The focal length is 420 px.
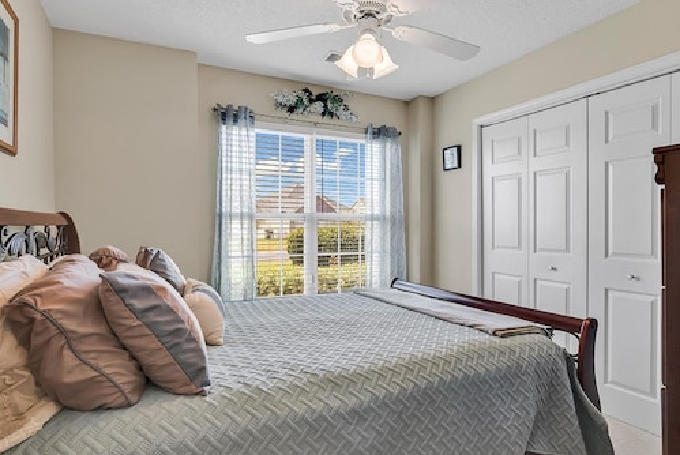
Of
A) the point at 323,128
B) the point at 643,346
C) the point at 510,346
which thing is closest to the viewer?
the point at 510,346

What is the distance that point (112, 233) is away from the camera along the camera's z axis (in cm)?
310

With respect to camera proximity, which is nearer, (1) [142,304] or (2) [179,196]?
(1) [142,304]

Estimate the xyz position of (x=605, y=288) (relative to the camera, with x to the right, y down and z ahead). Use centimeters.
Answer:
(182, 41, 279)

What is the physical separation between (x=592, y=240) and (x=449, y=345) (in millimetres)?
1830

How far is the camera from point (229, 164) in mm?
3611

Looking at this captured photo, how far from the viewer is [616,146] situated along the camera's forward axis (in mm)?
2716

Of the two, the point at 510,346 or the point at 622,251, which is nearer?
the point at 510,346

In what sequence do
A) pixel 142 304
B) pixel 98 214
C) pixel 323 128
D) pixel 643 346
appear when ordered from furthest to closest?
1. pixel 323 128
2. pixel 98 214
3. pixel 643 346
4. pixel 142 304

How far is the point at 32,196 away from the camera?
243cm

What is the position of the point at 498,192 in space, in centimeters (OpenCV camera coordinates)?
(142, -31, 368)

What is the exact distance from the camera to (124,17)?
2.75 metres

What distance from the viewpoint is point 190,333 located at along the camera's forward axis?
4.30 feet

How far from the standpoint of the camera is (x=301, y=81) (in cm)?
392

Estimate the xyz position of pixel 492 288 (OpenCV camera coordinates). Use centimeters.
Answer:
(139, 55, 374)

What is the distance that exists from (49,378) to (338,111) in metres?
3.45

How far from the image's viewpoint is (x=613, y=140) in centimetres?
273

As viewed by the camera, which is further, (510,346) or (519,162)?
(519,162)

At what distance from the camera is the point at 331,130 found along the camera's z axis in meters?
4.13

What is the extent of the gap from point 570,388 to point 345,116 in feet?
10.2

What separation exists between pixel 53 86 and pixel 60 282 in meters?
2.34

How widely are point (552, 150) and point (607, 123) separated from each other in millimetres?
448

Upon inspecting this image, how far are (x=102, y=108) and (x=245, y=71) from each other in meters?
1.22
